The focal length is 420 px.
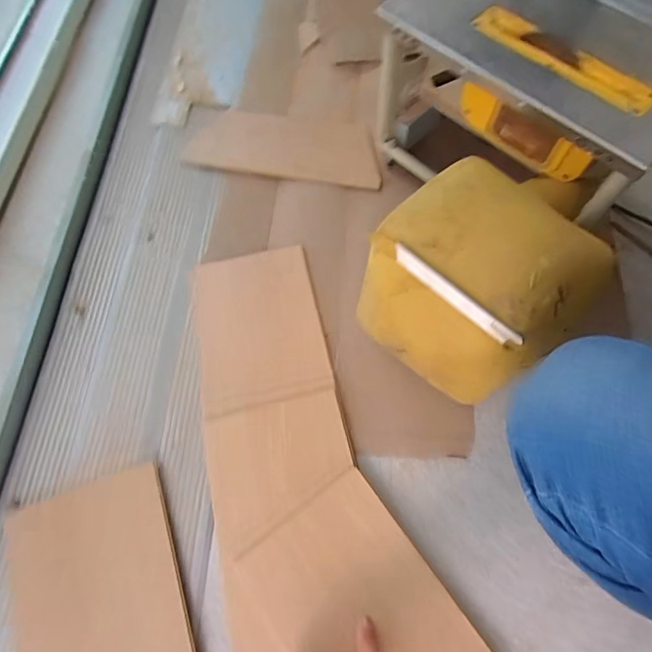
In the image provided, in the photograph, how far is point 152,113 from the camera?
841mm

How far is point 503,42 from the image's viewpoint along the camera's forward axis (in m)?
0.534

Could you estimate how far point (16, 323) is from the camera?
0.740 metres

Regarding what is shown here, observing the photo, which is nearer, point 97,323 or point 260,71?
point 97,323

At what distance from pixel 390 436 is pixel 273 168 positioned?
53.9 centimetres

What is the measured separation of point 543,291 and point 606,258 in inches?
4.95

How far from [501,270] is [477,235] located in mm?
45

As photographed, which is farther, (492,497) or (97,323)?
(97,323)

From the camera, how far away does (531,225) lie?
46.1 centimetres

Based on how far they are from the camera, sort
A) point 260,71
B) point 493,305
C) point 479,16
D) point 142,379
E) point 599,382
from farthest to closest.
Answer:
point 260,71, point 142,379, point 479,16, point 493,305, point 599,382

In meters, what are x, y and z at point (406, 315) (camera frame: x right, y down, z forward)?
(0.098, -0.012, 0.511)

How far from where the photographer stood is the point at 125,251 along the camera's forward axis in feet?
2.472

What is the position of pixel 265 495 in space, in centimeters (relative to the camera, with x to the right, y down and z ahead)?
(-8.6, 24.0, 59.3)

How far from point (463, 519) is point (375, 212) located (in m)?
0.547

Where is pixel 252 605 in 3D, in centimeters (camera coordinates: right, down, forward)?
(-9.4, 35.8, 53.7)

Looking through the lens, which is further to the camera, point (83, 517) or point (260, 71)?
point (260, 71)

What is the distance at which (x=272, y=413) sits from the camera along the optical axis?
63.3 centimetres

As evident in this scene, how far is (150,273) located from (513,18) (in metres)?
0.664

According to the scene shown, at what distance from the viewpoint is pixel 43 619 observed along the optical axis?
0.532 meters

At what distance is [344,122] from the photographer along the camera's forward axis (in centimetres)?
84.4

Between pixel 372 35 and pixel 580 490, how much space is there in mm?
1022

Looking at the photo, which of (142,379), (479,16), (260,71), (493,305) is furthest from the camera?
(260,71)

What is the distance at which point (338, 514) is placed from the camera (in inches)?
22.95
